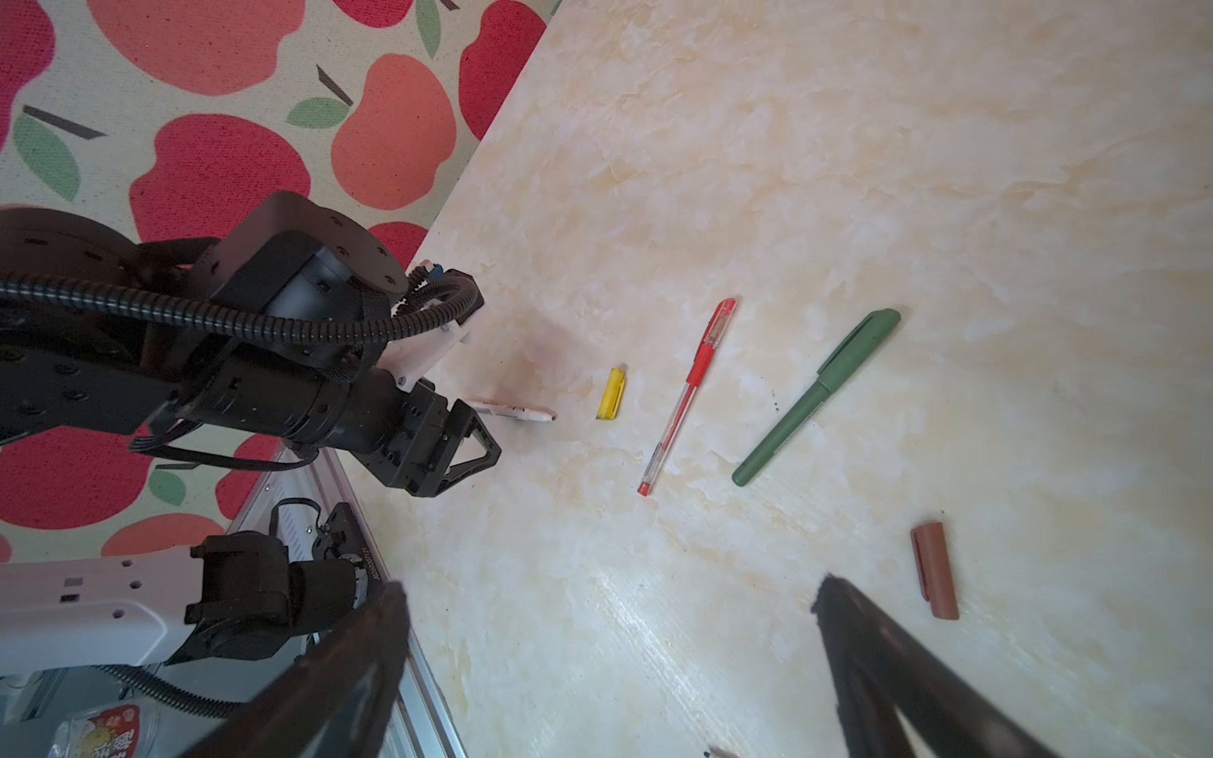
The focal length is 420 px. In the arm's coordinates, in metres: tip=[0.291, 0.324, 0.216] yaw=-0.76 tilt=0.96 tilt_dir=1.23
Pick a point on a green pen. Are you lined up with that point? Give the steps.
Green pen: at (865, 338)
Going straight down, the gripper lands at: (780, 572)
Error right in the image ≈ 0.069 m
Error up in the image ≈ 0.125 m
Image right, in the arm's axes = (cos(yaw), sin(yaw)) = (cos(-0.76), sin(-0.76)) = (0.725, -0.689)
Image up, in the arm's axes = (-sin(yaw), cos(yaw)) = (0.689, 0.725)
Move = error right * image right + error up * image up = 0.069 * (0.725, -0.689) + 0.125 * (0.689, 0.725) = (0.136, 0.043) m
New position = tip + move = (0.291, 0.324) + (0.136, 0.043) = (0.427, 0.367) m
Length of the move = sqrt(0.136^2 + 0.043^2) = 0.143 m
Lined up (within 0.02 m)? 0.143 >= 0.02, so no
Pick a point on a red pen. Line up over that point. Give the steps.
Red pen: at (709, 343)
Going straight down, the gripper lands at: (780, 572)
Error right in the image ≈ -0.029 m
Error up in the image ≈ 0.145 m
Image right, in the arm's axes = (cos(yaw), sin(yaw)) = (cos(-0.76), sin(-0.76)) = (0.725, -0.689)
Image up, in the arm's axes = (-sin(yaw), cos(yaw)) = (0.689, 0.725)
Move = error right * image right + error up * image up = -0.029 * (0.725, -0.689) + 0.145 * (0.689, 0.725) = (0.079, 0.125) m
New position = tip + move = (0.291, 0.324) + (0.079, 0.125) = (0.370, 0.449) m
Length of the move = sqrt(0.079^2 + 0.125^2) = 0.148 m
Lined up before moving (within 0.02 m)? 0.148 >= 0.02, so no
